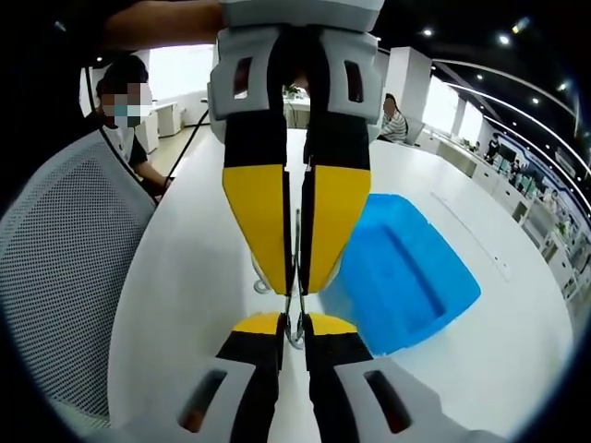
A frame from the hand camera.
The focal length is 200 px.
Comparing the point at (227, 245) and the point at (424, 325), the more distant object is the point at (227, 245).
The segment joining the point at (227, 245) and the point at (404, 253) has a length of 0.214 m.
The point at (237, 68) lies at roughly 0.062 m from the camera.
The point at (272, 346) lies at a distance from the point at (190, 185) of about 0.312 m.
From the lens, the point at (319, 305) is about 0.165 m away.
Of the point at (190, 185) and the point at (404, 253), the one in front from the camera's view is the point at (404, 253).
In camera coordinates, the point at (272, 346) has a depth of 0.069 m.
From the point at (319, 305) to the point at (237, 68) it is 0.179 m.
